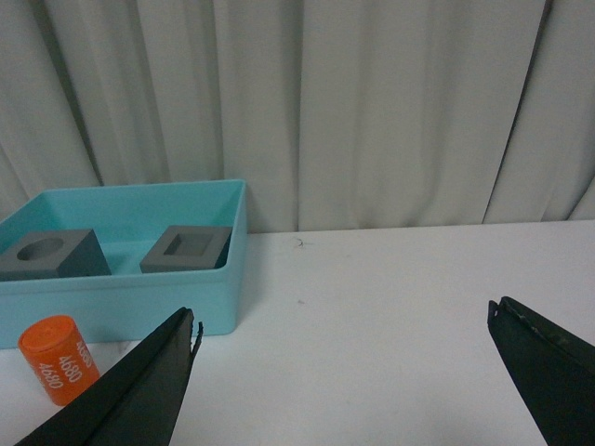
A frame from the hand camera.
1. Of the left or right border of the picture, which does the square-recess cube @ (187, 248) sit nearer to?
left
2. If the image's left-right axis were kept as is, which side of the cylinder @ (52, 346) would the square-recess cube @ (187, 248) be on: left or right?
right
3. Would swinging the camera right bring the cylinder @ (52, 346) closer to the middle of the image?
no
